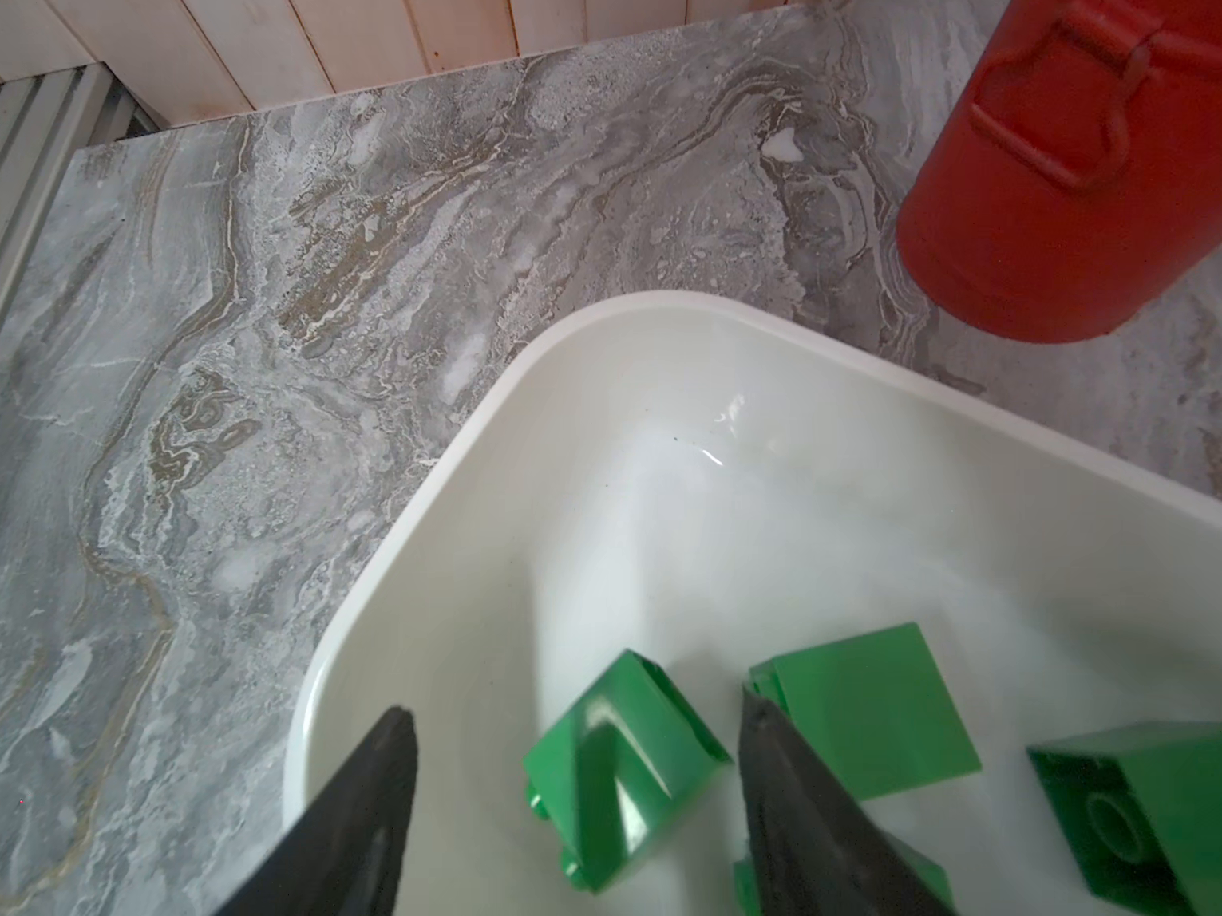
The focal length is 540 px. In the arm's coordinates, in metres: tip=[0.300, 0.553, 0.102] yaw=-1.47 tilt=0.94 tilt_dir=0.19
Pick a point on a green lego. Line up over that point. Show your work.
Green lego: pixel (626, 761)
Going straight down, the gripper lands at: (586, 729)
Gap right in the image ≈ 0.009 m
Gap up in the image ≈ -0.006 m
Image right, in the arm's axes = (cos(yaw), sin(yaw)) = (cos(-1.47), sin(-1.47)) = (0.101, -0.995)
Image up, in the arm's axes = (-sin(yaw), cos(yaw)) = (0.995, 0.101)
Move = gap right × image right + gap up × image up = 0.009 × (0.101, -0.995) + (-0.006) × (0.995, 0.101) = (-0.005, -0.010) m
Target = tip + move = (0.300, 0.553) + (-0.005, -0.010) = (0.295, 0.543) m
Distance to move = √((-0.005)² + (-0.010)²) = 0.011 m
Lined up before moving (within 0.02 m)? 0.011 < 0.02, so yes
